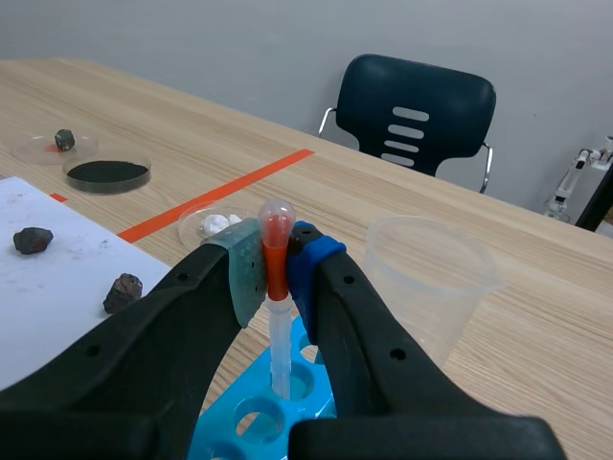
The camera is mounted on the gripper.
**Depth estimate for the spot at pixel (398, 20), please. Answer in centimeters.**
The spot at pixel (398, 20) sits about 110.4 centimeters away.

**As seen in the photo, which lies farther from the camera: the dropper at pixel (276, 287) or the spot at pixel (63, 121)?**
The more distant is the spot at pixel (63, 121).

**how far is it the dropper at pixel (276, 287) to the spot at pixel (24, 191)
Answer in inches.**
I'd say 14.7 inches.

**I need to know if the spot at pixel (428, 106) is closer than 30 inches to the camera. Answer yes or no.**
no

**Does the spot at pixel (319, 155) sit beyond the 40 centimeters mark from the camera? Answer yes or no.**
yes

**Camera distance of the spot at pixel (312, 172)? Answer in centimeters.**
Depth: 51.7 centimeters.

